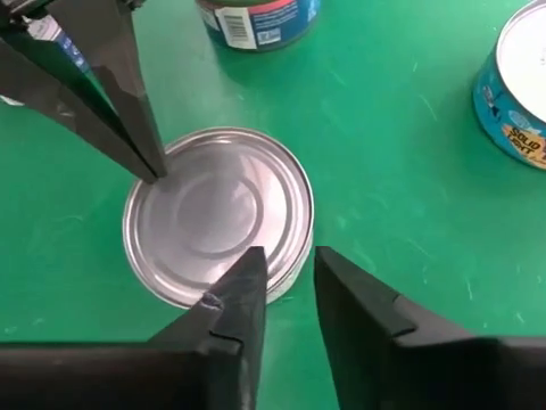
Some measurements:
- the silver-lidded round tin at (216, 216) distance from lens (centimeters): 16.0
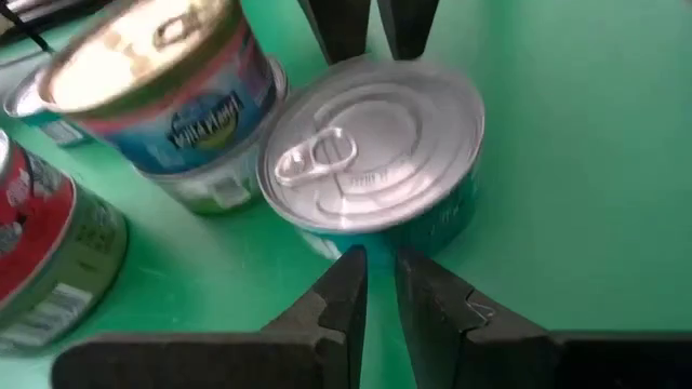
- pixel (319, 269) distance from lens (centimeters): 14.0
